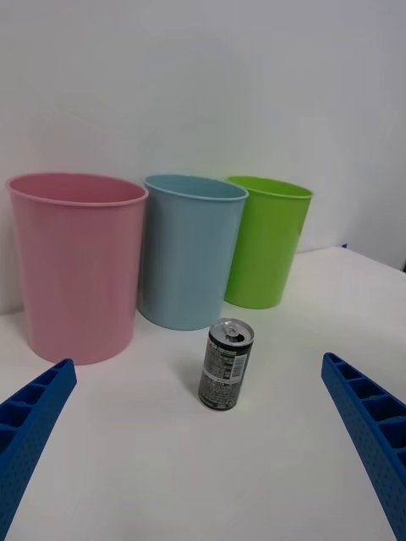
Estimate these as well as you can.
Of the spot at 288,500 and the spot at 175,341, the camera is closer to the spot at 288,500.
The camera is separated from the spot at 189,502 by 30.0 cm.
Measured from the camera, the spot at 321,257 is 95.3 cm away.
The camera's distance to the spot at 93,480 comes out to 30.8 cm.
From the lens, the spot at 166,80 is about 51.9 cm away.
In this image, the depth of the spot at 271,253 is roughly 59.1 cm.
